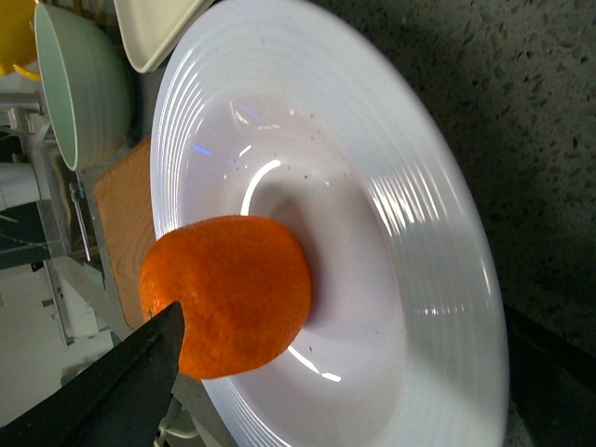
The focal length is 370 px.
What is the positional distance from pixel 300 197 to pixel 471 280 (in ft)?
0.321

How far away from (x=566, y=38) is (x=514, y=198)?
1.49 inches

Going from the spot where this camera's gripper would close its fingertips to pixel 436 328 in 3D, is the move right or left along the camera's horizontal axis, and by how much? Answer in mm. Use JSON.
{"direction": "right", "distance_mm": 24}

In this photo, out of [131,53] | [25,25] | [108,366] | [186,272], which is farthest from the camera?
[25,25]

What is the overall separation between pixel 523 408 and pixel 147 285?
0.129m

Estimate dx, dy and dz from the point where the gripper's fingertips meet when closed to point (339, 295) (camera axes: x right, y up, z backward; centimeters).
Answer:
(0.9, -0.6, -5.5)

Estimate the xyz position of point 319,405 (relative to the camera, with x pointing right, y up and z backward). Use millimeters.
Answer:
(10, -80, -166)

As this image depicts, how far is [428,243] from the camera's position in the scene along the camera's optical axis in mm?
82

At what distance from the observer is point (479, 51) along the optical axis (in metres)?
0.096

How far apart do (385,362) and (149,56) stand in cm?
26.0

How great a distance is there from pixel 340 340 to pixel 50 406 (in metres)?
0.115

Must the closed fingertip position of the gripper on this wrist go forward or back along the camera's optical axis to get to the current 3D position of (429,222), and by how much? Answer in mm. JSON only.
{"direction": "back", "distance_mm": 20}

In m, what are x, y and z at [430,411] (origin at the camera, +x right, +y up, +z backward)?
(0.034, -0.047, -0.094)

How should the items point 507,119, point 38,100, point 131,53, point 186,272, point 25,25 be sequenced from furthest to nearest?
point 38,100 > point 25,25 > point 131,53 > point 186,272 > point 507,119

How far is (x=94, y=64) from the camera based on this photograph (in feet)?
0.914

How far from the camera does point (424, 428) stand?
0.326 feet

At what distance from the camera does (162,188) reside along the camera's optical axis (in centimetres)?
21.8

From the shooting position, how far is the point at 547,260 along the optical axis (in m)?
0.094

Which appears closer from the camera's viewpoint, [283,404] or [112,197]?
[283,404]

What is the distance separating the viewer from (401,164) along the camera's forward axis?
82 mm

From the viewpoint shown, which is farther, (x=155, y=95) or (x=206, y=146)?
(x=155, y=95)

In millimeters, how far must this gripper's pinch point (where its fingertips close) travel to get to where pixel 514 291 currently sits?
52

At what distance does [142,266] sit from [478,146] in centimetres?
13.2

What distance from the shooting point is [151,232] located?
0.337m

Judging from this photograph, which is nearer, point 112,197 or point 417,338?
point 417,338

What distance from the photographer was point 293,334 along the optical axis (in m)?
0.155

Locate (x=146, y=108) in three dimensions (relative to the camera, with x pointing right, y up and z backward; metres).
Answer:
(-0.126, 0.099, -0.306)
